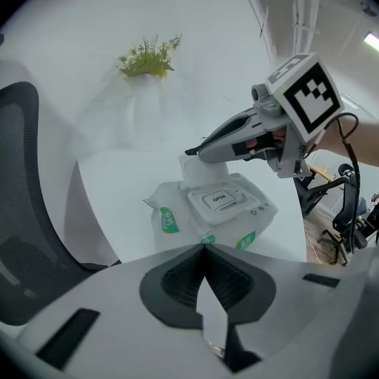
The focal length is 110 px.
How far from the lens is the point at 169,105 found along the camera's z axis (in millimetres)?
447

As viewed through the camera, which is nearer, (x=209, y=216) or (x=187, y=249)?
(x=187, y=249)

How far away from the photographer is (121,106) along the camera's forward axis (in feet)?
1.024

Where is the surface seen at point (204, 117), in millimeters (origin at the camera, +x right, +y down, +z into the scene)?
(92, -484, 671)

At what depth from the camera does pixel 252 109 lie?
0.134 m

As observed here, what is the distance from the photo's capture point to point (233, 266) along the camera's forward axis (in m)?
0.059

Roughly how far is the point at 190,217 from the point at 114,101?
445mm

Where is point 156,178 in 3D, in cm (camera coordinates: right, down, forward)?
(-7.7, -2.5, 25.8)

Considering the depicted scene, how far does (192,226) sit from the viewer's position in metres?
0.115

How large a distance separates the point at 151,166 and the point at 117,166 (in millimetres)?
89

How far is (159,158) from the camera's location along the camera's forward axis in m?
0.342

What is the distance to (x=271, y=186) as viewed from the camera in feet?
1.008

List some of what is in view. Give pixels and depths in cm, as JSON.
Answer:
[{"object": "lid panel", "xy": [220, 199], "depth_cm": 14.1}]

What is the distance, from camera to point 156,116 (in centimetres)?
31.7

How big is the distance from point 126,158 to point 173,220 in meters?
0.284

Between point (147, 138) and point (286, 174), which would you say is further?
point (147, 138)

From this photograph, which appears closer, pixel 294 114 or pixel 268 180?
pixel 294 114

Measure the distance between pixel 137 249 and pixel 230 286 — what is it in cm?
13.5
